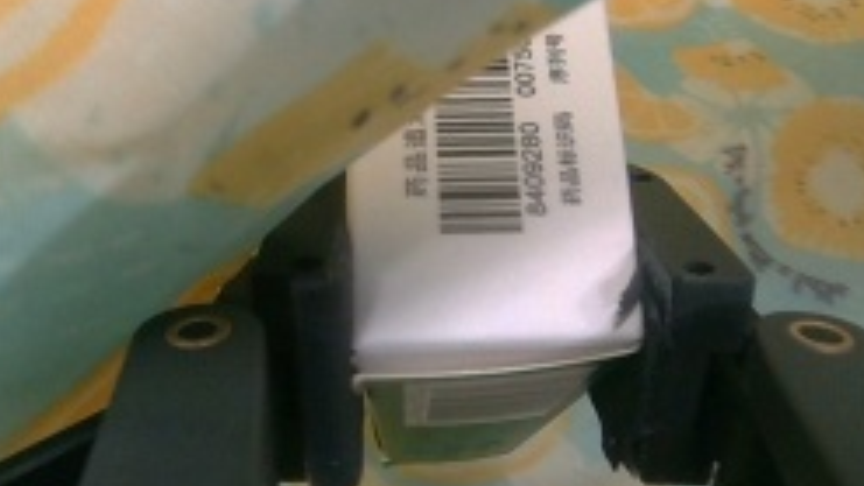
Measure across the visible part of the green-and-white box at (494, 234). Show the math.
Real size ≈ 3.2 cm
Endpoints: (355, 249), (630, 221)
Size in the image = √((630 - 355)² + (249 - 221)²) = 276 px
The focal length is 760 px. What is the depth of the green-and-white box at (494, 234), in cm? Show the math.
Distance from the camera = focal length × real size / size in the image = 760 × 3.2 / 276 = 8.8 cm
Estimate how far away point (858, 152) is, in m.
0.203
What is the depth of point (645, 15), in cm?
21.5
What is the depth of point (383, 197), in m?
0.091
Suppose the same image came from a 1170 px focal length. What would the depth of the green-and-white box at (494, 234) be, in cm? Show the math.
Distance from the camera = focal length × real size / size in the image = 1170 × 3.2 / 276 = 13.6 cm
